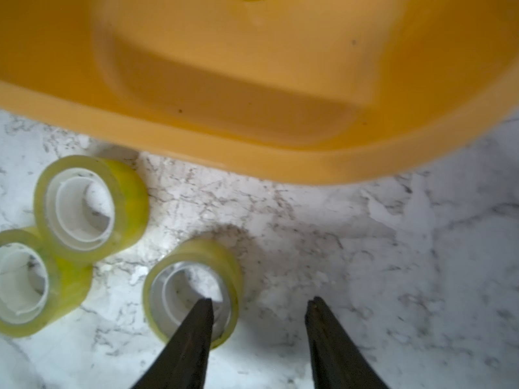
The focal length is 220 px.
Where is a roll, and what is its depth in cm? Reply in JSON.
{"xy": [91, 197], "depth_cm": 11.8}
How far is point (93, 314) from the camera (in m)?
0.119
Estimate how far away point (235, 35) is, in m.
0.105
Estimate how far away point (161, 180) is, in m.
0.113
